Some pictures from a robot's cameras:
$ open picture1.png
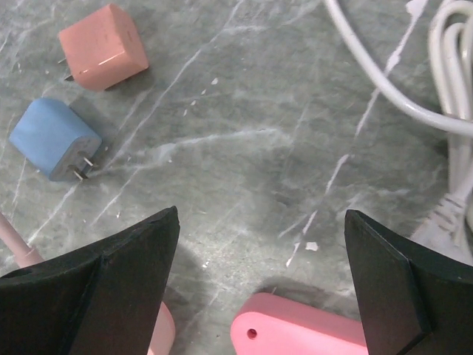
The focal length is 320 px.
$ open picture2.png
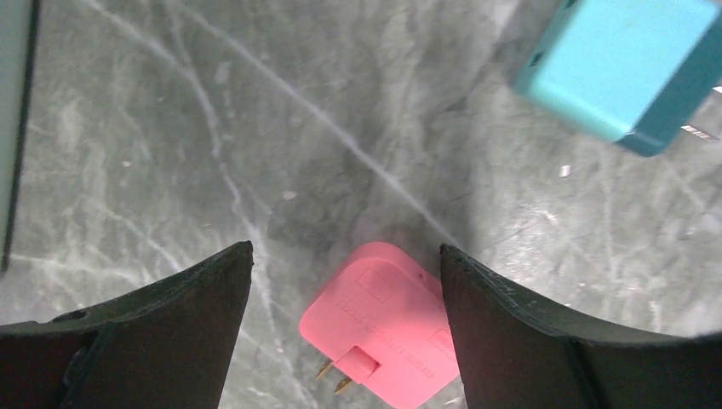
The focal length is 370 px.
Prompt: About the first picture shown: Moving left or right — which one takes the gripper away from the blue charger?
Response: right

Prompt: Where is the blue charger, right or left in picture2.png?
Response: right

